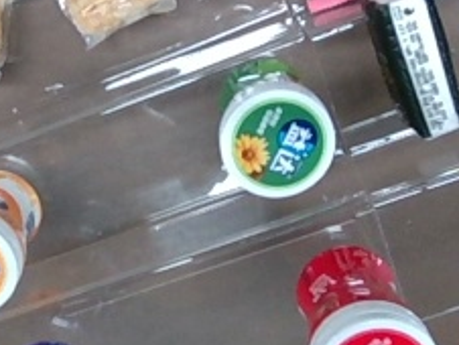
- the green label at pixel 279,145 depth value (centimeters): 37
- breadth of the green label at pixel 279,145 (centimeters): 4
